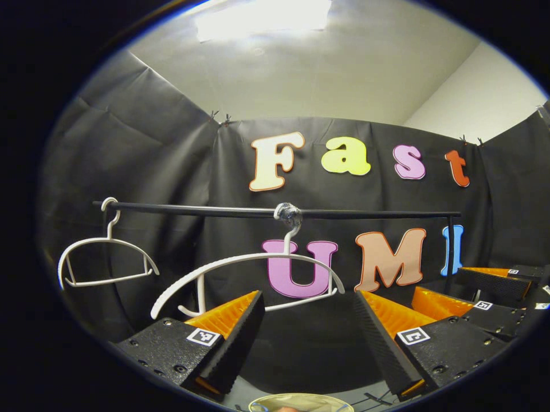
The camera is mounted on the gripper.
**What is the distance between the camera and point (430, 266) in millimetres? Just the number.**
533

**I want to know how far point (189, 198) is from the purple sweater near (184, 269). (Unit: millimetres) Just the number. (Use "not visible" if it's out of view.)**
not visible

